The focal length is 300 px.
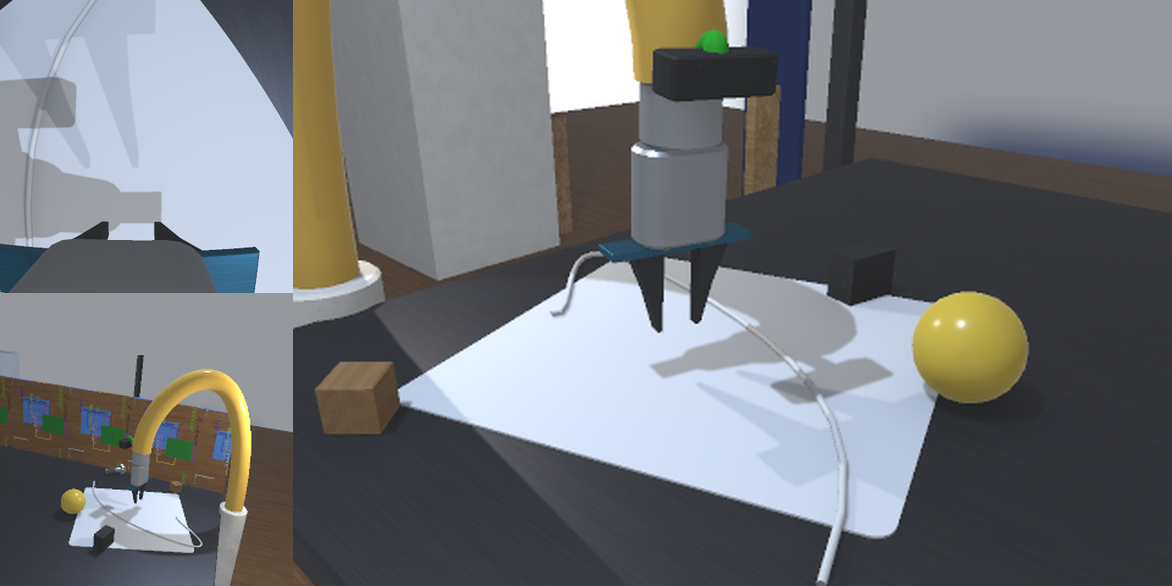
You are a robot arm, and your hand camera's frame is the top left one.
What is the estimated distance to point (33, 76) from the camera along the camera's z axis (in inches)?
7.59

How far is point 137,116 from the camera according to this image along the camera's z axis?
0.20 m

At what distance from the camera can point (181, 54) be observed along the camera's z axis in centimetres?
19.2

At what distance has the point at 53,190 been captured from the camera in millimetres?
199

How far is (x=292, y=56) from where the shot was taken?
0.635 feet

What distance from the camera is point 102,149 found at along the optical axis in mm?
197

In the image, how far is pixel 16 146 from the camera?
196 mm
